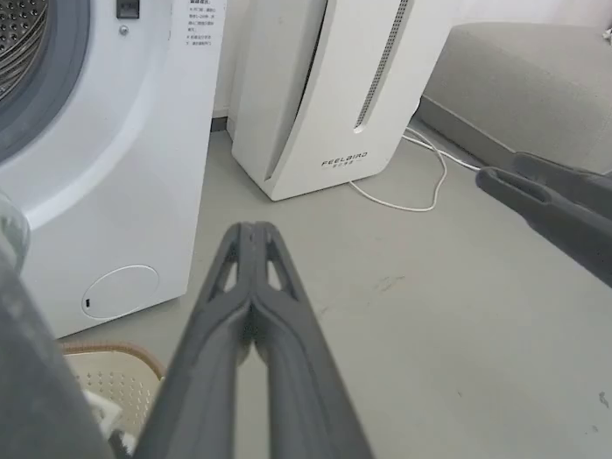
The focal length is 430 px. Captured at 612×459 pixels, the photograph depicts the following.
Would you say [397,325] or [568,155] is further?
[568,155]

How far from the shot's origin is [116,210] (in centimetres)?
50.2

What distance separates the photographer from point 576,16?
169.7cm

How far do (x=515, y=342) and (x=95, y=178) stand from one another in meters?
0.810

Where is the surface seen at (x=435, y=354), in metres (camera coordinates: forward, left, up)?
(0.805, -0.229, -0.223)

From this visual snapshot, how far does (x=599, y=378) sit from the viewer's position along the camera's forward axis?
2.827 feet

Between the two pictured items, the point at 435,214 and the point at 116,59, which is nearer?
the point at 116,59

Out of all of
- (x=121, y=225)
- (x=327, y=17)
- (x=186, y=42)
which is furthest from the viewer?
(x=327, y=17)

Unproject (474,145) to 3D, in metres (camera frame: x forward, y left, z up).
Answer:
(1.313, -0.497, 0.250)

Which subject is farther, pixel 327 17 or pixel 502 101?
pixel 502 101

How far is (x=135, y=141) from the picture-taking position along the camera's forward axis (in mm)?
451

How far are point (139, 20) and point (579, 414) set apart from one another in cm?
90.8

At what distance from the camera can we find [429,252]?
1.011 metres

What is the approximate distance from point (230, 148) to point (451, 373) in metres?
0.733

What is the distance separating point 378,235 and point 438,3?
1.614ft

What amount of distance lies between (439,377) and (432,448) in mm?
129

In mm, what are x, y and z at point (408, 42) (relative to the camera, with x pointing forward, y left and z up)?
(849, -200, 369)

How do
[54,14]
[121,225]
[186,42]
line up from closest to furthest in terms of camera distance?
[54,14]
[186,42]
[121,225]

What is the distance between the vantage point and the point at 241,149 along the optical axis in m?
1.032

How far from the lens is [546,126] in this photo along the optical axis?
113.3 cm

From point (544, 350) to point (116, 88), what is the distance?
0.885 meters

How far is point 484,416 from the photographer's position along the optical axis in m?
0.736

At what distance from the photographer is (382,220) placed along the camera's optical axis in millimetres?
1058
